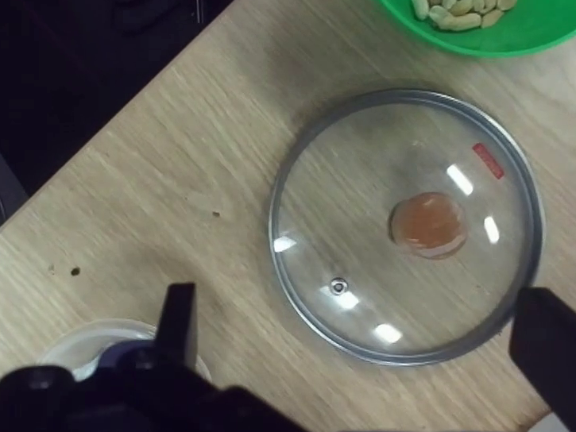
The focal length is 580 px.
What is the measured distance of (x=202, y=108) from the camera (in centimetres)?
35.4

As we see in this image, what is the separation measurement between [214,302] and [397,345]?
117 millimetres

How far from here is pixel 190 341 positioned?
130 mm

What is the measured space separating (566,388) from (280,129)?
0.822 ft

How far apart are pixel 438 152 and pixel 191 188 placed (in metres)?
0.15

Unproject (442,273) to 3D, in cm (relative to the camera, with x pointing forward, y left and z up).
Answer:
(36.9, -9.6, -3.6)

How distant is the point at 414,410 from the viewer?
0.37m

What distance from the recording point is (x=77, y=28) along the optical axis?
3.590 ft

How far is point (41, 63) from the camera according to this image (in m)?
1.08

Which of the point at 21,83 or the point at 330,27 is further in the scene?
the point at 21,83

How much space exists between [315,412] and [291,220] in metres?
0.12

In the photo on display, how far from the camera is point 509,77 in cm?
37.9

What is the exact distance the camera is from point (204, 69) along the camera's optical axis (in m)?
0.35

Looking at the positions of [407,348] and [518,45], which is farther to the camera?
[407,348]

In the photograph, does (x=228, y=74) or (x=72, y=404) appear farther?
(x=228, y=74)

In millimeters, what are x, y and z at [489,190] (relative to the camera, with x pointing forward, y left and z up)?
(372, -125, 15)

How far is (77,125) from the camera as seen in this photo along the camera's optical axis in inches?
42.72
